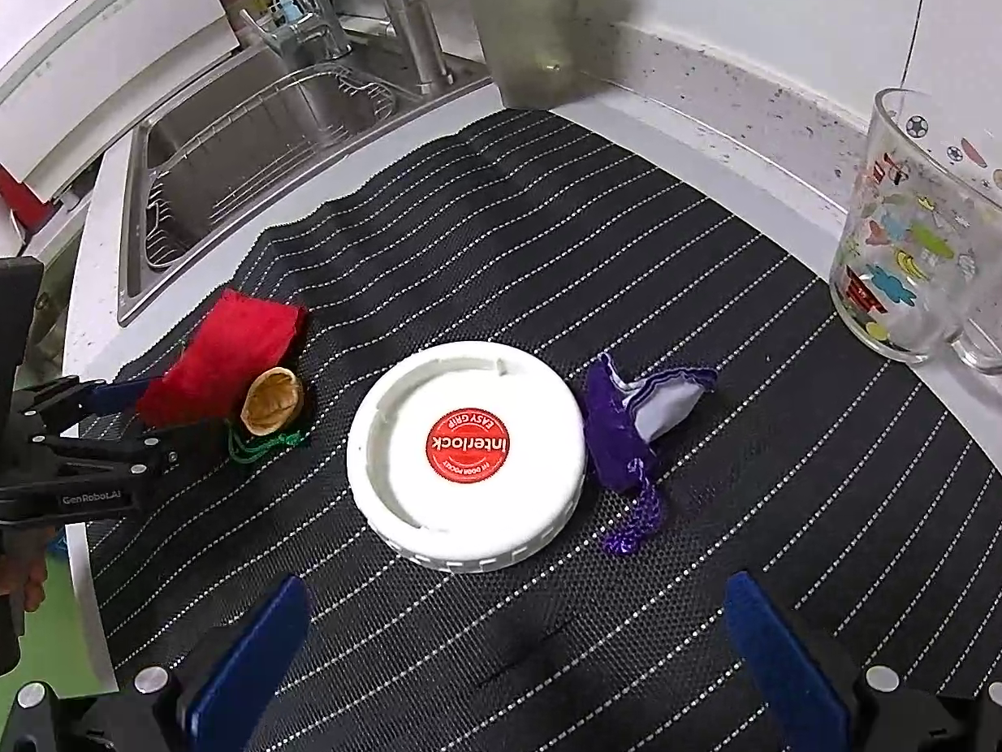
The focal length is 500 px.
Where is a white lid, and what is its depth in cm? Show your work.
Position in the image: (467, 451)
Edge pixels: (347, 457), (585, 457)
Span in the image = 585 − 347 = 238 px
True span ≈ 9.2 cm
Depth = focal length × true span ÷ span in the image = 500 × 9.2 ÷ 238 = 19.3 cm
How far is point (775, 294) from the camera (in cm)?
21.9
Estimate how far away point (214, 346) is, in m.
0.245
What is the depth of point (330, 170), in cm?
33.7
